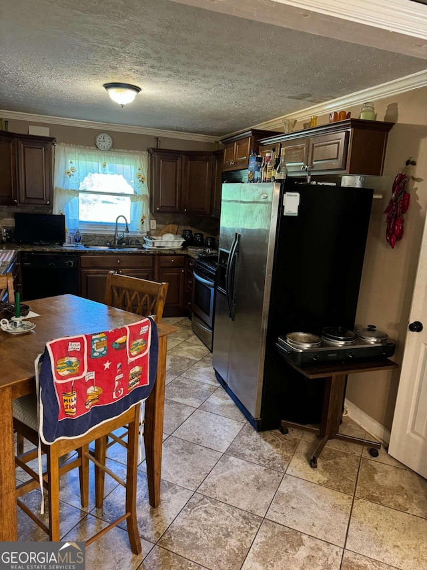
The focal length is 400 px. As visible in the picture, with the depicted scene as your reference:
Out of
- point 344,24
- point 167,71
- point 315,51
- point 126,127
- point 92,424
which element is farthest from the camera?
point 126,127

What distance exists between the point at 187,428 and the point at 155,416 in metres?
0.89

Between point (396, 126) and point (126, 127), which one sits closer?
point (396, 126)

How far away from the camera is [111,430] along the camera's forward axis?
1.69 metres

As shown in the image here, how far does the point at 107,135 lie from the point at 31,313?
12.3ft

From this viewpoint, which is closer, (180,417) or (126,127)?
(180,417)

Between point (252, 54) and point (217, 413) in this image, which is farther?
point (217, 413)

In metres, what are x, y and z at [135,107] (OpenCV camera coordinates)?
(-0.80, -1.82, 4.10)

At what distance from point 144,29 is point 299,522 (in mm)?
2707

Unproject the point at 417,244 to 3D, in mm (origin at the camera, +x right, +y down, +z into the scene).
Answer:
(1293, -253, 2521)

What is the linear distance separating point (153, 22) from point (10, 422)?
1981 millimetres

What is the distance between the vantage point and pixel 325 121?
347 centimetres

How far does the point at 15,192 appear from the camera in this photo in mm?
4746

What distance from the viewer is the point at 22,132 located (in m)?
4.85

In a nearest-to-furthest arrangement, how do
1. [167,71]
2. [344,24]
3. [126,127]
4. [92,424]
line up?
[344,24] < [92,424] < [167,71] < [126,127]

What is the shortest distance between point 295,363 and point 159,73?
2.26 m

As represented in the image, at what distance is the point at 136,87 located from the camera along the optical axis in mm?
3303

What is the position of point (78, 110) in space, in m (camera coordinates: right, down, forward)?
(-1.50, -1.93, 4.41)

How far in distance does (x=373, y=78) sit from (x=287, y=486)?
8.63 feet

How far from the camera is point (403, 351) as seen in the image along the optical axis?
8.63 ft

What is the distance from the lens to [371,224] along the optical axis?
2.89m

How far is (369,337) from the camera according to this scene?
103 inches

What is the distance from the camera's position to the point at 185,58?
255 cm
